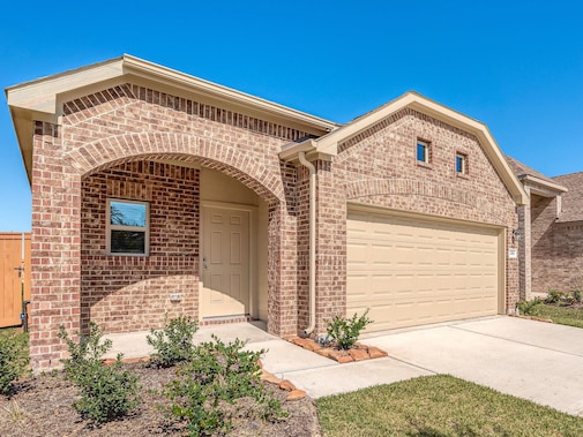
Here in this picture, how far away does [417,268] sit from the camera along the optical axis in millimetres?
8276

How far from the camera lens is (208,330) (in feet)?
23.1

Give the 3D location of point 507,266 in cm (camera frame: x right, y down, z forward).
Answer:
(581, 131, 1017)

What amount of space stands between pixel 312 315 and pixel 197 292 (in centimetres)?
253

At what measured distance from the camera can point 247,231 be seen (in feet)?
26.9

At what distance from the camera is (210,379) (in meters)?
3.76

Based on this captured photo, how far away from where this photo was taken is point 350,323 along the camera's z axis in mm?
6760

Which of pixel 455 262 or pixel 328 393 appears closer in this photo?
pixel 328 393

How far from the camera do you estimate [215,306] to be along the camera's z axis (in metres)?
7.68

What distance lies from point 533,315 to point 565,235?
911 centimetres

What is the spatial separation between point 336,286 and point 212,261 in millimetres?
2729

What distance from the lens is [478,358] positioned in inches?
234

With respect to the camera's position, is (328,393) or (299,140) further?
(299,140)

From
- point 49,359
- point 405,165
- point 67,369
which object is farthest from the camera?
point 405,165

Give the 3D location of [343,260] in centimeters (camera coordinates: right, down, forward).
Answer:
(93, 75, 671)

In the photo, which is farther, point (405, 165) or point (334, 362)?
point (405, 165)

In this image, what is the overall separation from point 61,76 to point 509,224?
35.8ft

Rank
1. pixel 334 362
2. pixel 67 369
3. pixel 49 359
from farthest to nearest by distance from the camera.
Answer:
pixel 334 362 → pixel 49 359 → pixel 67 369

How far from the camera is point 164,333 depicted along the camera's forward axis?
5424mm

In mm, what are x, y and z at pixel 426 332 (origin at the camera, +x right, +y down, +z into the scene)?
(2775, 2357, 7701)

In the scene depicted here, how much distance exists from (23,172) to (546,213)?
21053mm

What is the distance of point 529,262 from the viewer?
15.4 meters

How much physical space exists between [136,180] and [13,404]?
13.7 feet
